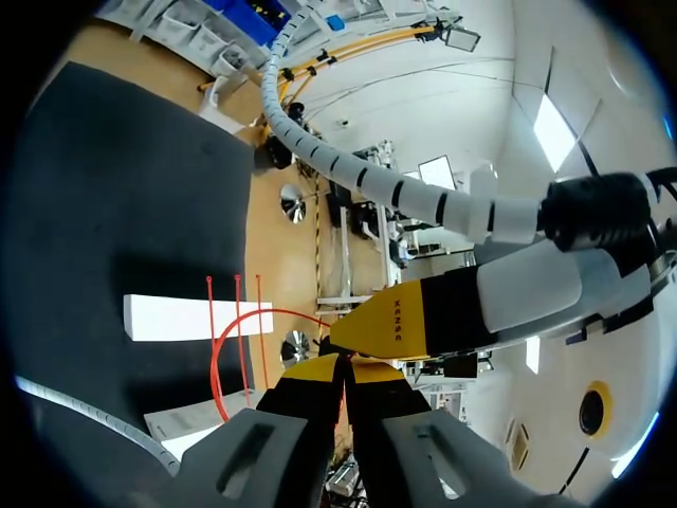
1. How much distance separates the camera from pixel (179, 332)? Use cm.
About 24.1 centimeters
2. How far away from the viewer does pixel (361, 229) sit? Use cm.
About 317.9 centimeters
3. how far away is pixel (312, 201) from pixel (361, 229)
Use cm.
About 105.8 centimeters
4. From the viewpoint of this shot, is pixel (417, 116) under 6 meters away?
Yes
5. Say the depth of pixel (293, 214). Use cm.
About 195.3 centimeters
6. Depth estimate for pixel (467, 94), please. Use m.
About 1.826 meters
